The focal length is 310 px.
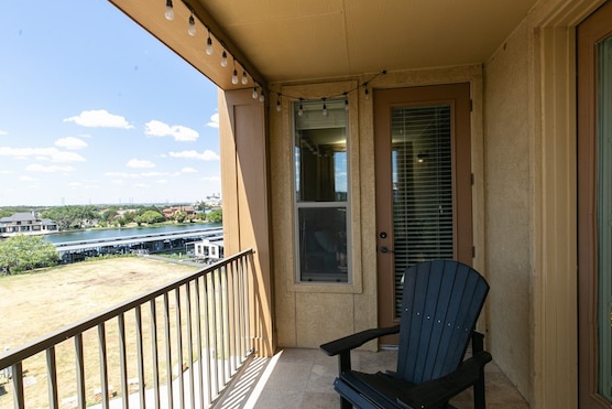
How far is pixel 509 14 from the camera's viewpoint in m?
1.91

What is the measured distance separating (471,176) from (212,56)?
90.1 inches

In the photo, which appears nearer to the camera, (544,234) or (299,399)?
(544,234)

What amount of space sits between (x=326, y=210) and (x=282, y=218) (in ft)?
1.40

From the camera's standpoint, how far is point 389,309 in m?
2.78

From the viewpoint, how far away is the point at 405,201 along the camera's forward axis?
9.14 feet

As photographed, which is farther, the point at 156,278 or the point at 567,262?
the point at 156,278

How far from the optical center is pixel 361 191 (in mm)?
2779

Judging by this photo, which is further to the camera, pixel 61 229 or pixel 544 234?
pixel 61 229

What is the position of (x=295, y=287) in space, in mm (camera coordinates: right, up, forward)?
(-97, -786, 2879)

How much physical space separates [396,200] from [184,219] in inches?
169

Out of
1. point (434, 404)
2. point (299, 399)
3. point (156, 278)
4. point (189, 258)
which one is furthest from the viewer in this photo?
point (156, 278)

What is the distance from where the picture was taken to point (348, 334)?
2794mm

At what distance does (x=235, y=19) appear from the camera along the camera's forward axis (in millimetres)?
1931

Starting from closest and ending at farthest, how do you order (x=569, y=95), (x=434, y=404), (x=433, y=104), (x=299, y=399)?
1. (x=434, y=404)
2. (x=569, y=95)
3. (x=299, y=399)
4. (x=433, y=104)

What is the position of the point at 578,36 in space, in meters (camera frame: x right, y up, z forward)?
(1.55, 0.95, 1.72)

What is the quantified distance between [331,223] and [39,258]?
486 centimetres

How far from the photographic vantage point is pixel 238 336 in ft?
8.58

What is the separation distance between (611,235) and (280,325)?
98.9 inches

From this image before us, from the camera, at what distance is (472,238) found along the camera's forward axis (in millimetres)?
2628

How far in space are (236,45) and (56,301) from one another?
5.95 metres

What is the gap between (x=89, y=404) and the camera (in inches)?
108

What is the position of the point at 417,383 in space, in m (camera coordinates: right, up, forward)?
(0.69, -1.11, 1.84)
